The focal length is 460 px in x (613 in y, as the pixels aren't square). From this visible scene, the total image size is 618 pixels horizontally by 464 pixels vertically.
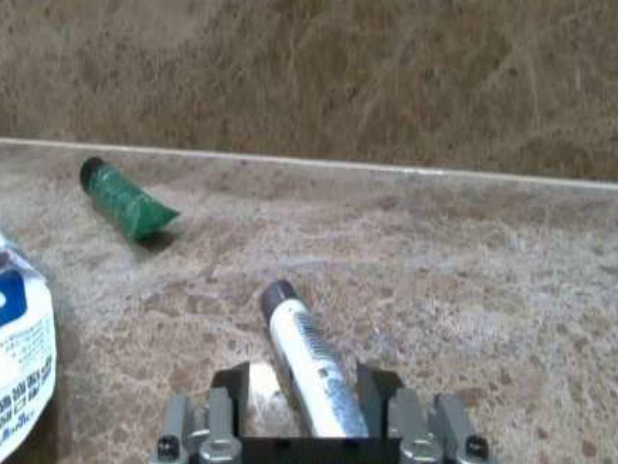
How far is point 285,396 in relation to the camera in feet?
0.75

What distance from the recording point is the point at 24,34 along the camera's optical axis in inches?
15.73

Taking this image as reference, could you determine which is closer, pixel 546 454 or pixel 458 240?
pixel 546 454

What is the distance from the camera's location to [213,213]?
13.48 inches

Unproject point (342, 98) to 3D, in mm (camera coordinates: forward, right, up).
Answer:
(357, 25, 77)

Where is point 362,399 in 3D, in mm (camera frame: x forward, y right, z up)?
(190, 22, -52)

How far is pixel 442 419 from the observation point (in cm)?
15.1

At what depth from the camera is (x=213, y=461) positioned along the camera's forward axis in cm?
12.6

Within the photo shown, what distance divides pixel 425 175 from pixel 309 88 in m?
0.10

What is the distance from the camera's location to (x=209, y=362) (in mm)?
246

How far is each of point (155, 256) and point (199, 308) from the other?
0.193ft

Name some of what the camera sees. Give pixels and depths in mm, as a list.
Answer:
- blue-and-white tube (10, 362): 235 mm

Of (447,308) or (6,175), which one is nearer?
(447,308)

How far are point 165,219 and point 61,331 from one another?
0.09m

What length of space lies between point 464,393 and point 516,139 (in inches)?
6.83

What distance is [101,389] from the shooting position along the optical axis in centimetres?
23.7

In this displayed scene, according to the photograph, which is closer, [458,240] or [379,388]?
[379,388]

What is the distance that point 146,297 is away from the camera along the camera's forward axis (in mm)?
284
